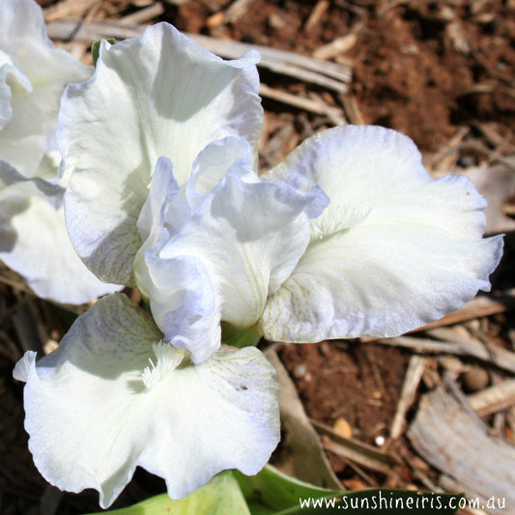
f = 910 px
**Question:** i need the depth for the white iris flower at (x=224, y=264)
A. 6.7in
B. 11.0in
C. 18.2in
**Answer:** A

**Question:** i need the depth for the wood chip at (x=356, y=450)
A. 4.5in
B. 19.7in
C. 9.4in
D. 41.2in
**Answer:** C

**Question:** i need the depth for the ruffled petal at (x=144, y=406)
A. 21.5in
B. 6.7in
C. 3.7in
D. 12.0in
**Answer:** B

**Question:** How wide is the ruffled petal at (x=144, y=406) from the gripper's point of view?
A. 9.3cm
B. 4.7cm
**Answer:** B

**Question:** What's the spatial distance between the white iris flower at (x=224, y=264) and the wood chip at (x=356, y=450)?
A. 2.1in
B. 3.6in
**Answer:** B

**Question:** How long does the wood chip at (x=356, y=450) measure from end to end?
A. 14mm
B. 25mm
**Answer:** B

